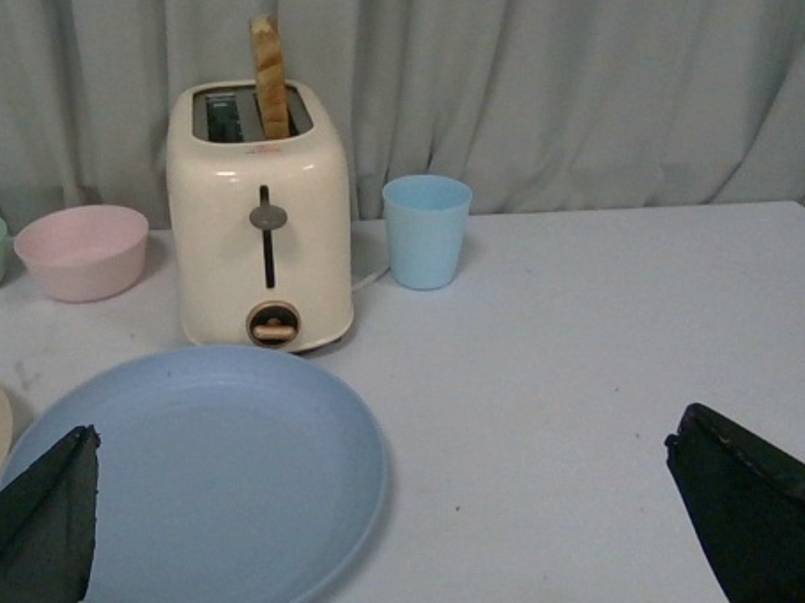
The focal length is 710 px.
The alignment correction needed for the blue plate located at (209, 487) in the gripper's frame is six centimetres to the left and twenty-six centimetres down.
